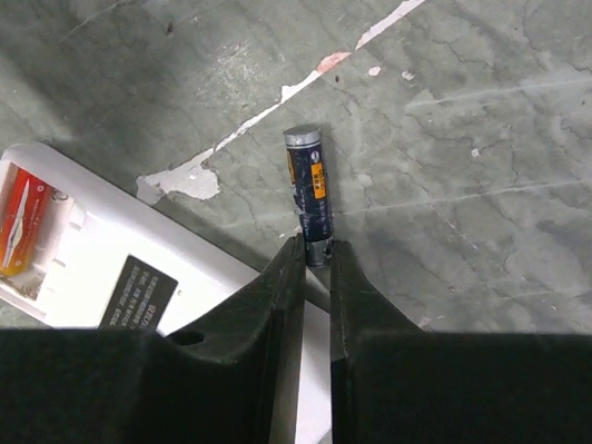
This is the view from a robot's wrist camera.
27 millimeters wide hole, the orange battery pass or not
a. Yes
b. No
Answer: a.
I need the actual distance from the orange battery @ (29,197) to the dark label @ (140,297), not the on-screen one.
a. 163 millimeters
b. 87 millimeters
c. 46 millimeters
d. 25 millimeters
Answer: c.
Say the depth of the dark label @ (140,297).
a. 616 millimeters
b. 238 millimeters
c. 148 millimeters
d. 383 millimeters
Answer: c.
